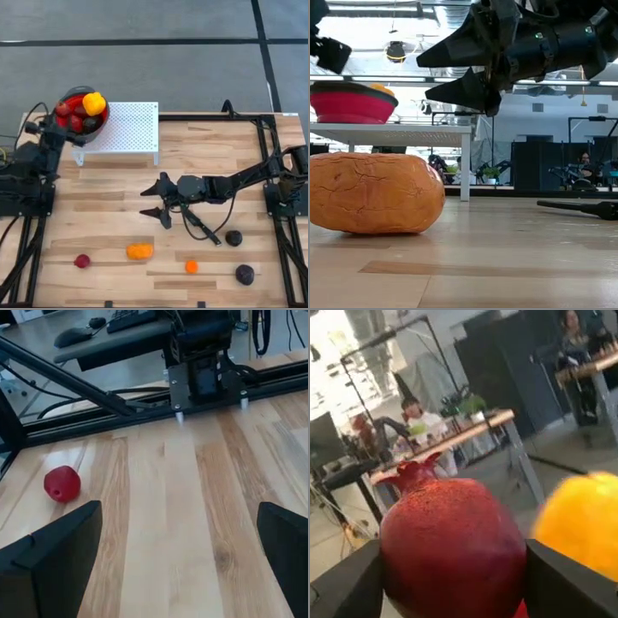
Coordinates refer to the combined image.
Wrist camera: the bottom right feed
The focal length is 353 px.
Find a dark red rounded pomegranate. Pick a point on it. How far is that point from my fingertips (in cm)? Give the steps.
Where the fingertips would meet: at (458, 556), depth ≈ 11.0 cm
Dark red rounded pomegranate: at (453, 559), depth ≈ 9.0 cm
Ahead = object depth - fingertip depth = 9.0 - 11.0 = -2.0 cm
Right of the fingertips ≈ -0.3 cm
Down from the fingertips ≈ -0.2 cm
Straight-line distance = √(ahead² + right² + down²) = √((-2.0)² + (-0.3)² + (-0.2)²) = 2.0 cm
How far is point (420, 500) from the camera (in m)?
0.099
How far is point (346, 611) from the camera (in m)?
0.066
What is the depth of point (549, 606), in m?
0.085
